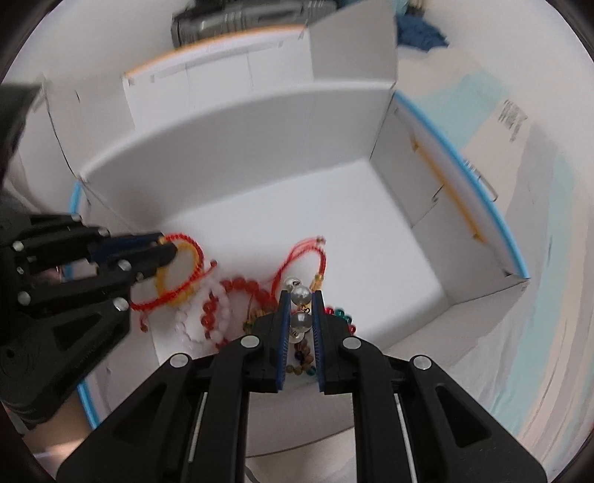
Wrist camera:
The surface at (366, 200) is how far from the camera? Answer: 26.7 centimetres
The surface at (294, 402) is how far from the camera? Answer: 14.1 centimetres
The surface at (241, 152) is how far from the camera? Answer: 20.9 centimetres
